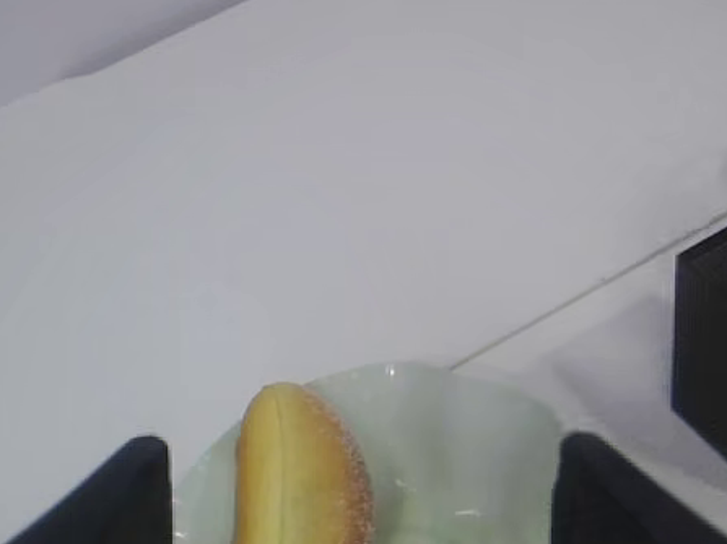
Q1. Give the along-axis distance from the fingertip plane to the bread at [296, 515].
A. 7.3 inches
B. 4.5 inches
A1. A.

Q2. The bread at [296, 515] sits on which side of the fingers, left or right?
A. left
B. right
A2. A.

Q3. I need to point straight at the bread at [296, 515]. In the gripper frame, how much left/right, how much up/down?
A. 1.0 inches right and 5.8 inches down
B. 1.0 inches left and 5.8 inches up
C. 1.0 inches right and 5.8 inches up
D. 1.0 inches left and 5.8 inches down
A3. D.

